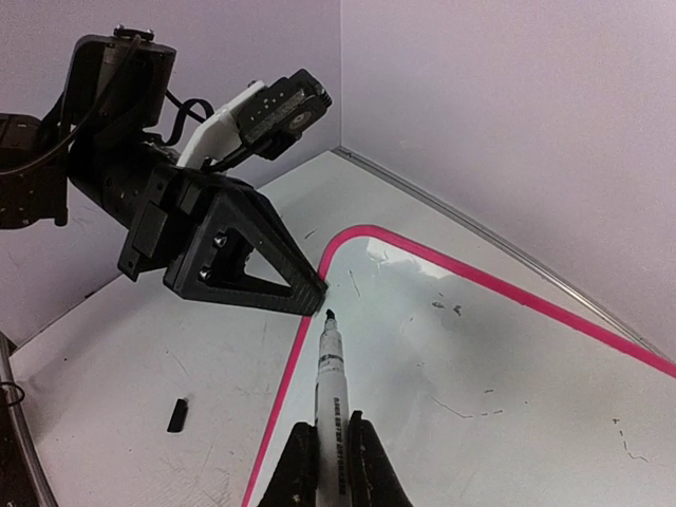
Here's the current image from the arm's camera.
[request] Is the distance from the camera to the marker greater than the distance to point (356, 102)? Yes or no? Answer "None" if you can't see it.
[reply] No.
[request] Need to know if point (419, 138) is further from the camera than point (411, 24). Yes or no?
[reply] Yes.
